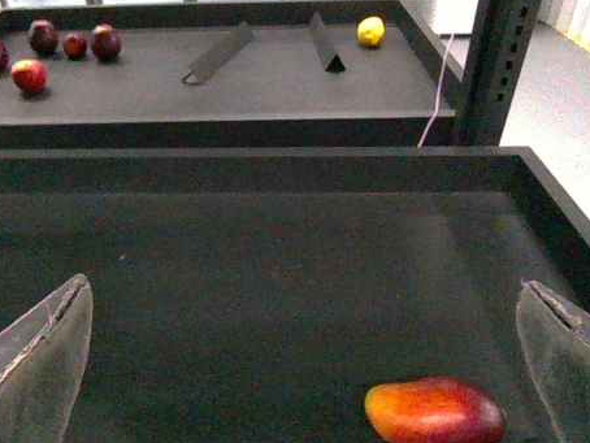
**Question:** how far r the fingers from the fruit
(Unit: centimeters)
**Answer:** ~43.3 cm

